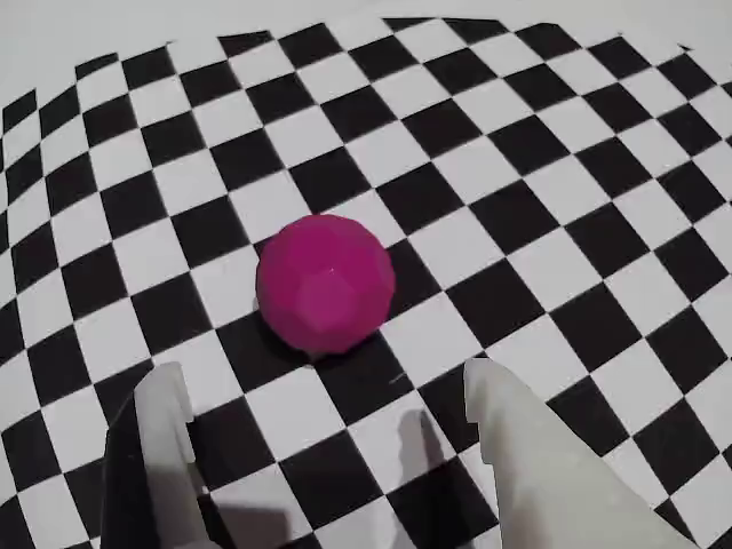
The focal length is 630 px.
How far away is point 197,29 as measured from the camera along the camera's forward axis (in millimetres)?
222

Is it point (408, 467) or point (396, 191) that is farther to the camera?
point (396, 191)

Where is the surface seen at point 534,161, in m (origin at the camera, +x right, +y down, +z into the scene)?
(0.038, -0.033, 0.189)

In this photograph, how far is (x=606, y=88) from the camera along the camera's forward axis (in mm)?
206

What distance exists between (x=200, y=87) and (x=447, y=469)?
0.154 m

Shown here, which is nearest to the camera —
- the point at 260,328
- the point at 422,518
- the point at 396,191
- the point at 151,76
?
the point at 422,518

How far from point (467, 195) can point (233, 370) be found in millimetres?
83

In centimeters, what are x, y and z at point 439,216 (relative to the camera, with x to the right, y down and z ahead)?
(0.8, -1.5, 18.0)

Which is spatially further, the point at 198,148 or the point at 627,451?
the point at 198,148

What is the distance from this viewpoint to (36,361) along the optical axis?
0.498 ft

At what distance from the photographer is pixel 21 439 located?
0.141 meters

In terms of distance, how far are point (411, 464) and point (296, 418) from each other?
0.102ft

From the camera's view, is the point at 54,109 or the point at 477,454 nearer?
the point at 477,454

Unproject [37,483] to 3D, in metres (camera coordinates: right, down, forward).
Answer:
(-0.105, 0.060, 0.135)

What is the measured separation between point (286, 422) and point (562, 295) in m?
0.080

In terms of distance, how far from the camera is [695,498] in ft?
0.451

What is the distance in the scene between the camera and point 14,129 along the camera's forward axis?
7.71 inches

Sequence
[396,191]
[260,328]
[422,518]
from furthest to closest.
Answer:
[396,191]
[260,328]
[422,518]

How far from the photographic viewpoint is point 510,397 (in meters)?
0.101

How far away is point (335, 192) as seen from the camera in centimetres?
18.6

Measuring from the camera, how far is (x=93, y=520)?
13.3 centimetres

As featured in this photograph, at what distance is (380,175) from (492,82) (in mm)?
55

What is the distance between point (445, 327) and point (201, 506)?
80 millimetres
